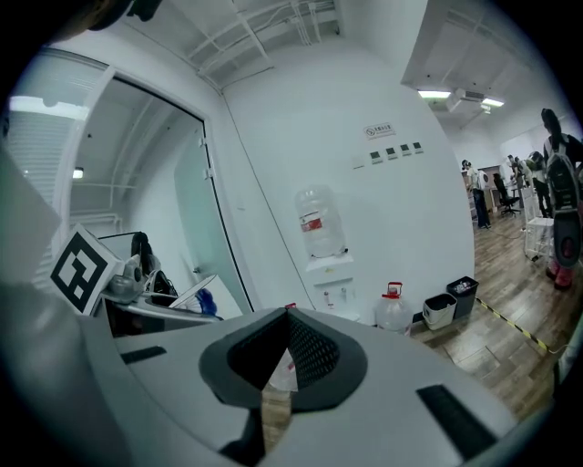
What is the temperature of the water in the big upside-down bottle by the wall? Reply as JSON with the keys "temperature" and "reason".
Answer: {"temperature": null, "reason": "A photo can't show how warm or cold the water is."}
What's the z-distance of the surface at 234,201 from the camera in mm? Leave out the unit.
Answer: 1056
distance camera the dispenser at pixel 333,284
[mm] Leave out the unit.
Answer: 797
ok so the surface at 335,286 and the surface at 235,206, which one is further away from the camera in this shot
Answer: surface at 235,206
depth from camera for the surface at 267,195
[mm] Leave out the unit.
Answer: 1101
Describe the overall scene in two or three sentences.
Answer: This is a tilted, wide-angle view of a bright indoor workspace with white walls and a wood-look floor. A glass-panelled doorway is on the left, and the room opens out on the right, where people and equipment can be seen in the background. Part of the camera's own pale grey and black device fills the bottom of the view.
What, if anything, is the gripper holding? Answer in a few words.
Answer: Nothing that can be seen.
